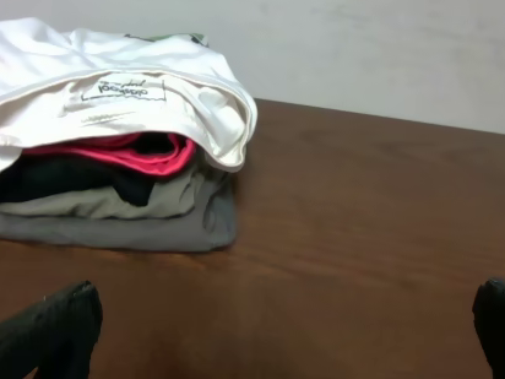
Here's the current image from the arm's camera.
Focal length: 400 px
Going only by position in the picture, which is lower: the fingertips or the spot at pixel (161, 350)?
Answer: The spot at pixel (161, 350)
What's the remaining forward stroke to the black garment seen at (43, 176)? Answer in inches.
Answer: 7.1 inches
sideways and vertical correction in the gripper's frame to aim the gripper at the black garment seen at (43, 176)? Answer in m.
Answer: Left 0.179 meters, down 0.065 meters
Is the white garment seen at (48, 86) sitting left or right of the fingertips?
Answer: Left
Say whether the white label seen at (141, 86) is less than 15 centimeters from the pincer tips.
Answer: No
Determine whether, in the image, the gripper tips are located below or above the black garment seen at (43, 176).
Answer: Below
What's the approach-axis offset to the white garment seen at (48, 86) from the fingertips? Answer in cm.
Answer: 19.2 centimeters
